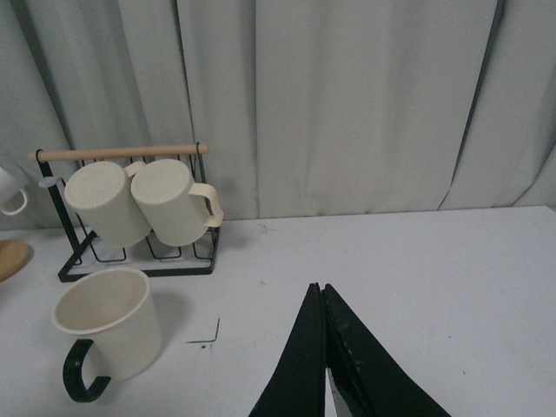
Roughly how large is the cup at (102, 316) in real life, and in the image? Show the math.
Physical span ≈ 11.6 cm
Edge pixels: (92, 274), (118, 380)
Span in pixels = √((118 - 92)² + (380 - 274)²) = 109 px
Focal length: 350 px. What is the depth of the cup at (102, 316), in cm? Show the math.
Distance from the camera = focal length × physical span / span in pixels = 350 × 11.6 / 109 = 37.2 cm
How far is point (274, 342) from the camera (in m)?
0.407
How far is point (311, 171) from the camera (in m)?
0.584
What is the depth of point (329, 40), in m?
0.461
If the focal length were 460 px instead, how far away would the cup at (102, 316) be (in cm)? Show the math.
Distance from the camera = focal length × physical span / span in pixels = 460 × 11.6 / 109 = 49.0 cm
